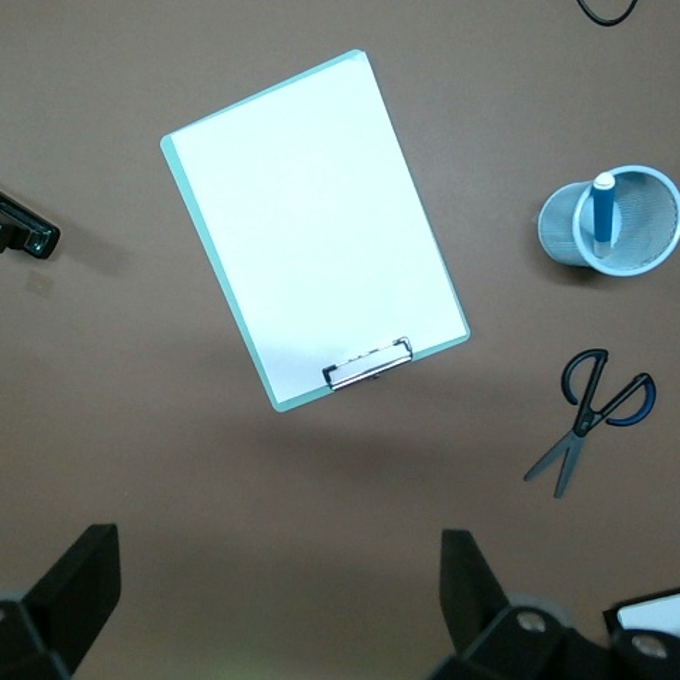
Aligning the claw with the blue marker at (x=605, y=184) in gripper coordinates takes 0.236 meters to the right and 0.152 meters up.
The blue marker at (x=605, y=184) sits 0.395 meters from the gripper's fingertips.
